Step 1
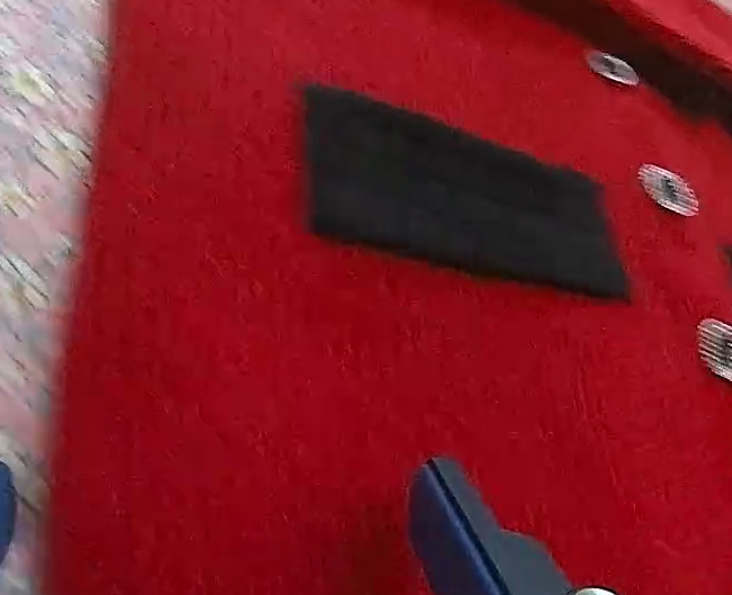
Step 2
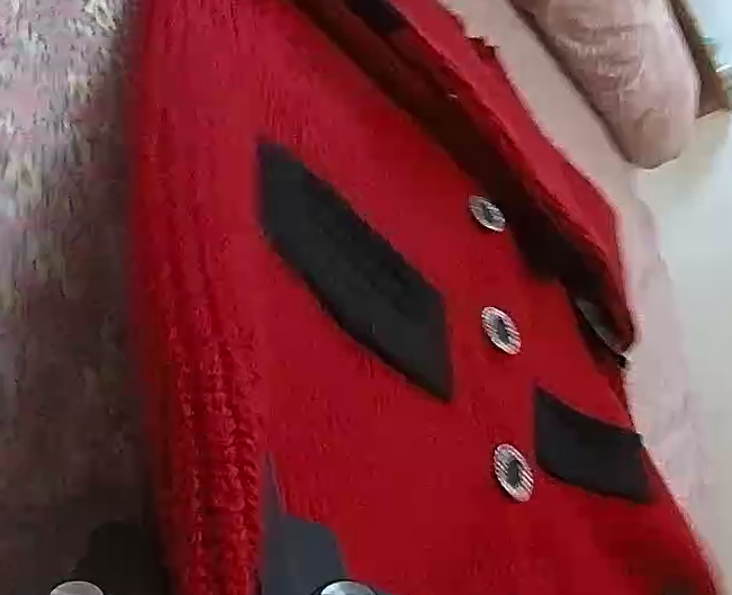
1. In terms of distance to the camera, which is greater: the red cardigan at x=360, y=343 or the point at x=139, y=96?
the red cardigan at x=360, y=343
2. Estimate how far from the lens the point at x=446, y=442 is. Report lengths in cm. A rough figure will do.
24 cm
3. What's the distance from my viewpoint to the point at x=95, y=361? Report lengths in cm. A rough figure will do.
15 cm
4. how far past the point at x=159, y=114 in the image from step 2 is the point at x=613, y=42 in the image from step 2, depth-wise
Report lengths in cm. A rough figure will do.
68 cm
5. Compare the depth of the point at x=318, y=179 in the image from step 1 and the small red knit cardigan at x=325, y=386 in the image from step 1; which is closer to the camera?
the small red knit cardigan at x=325, y=386 in the image from step 1
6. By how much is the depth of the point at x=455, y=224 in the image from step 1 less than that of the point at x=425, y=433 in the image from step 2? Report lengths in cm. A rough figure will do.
5 cm
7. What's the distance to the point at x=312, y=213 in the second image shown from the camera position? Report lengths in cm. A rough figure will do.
22 cm
